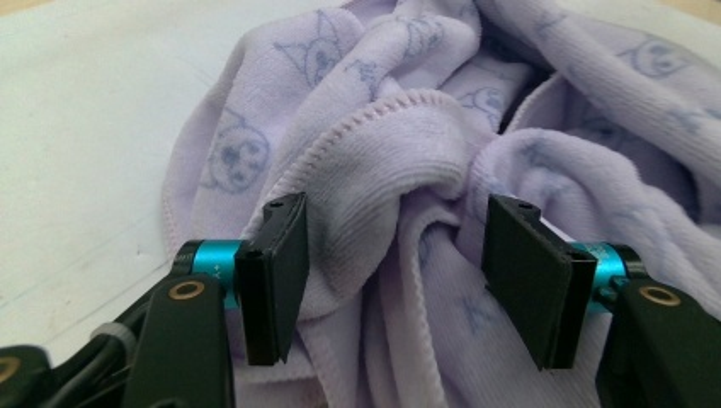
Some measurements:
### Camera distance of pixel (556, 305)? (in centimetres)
7.0 centimetres.

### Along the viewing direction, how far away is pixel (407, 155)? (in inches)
3.8 inches.

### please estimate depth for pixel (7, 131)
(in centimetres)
18.2 centimetres.

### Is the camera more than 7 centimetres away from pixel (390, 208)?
Yes.

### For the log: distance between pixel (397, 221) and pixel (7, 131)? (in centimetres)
20.6 centimetres.

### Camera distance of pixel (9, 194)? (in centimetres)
16.1 centimetres.

